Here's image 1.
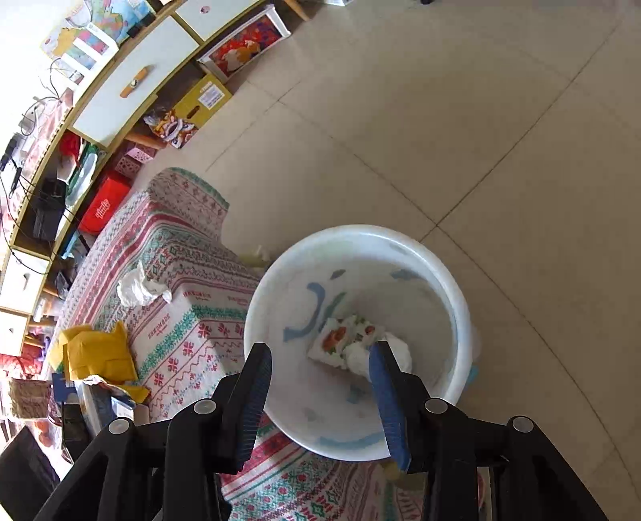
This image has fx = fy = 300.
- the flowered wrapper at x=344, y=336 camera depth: 36.2cm
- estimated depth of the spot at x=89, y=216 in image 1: 93.7cm
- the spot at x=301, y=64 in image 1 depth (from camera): 79.8cm
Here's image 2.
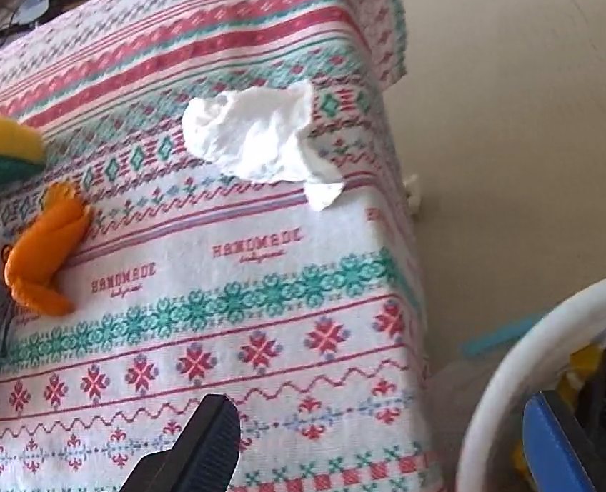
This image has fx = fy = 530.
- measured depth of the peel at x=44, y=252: 25.1cm
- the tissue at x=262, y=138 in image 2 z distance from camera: 22.5cm
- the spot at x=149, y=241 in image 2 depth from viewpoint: 25.5cm
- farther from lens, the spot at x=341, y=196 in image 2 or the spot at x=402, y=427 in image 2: the spot at x=341, y=196 in image 2
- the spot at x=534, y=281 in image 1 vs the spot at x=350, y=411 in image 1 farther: the spot at x=534, y=281 in image 1
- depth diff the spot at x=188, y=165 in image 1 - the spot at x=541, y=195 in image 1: 41.0cm
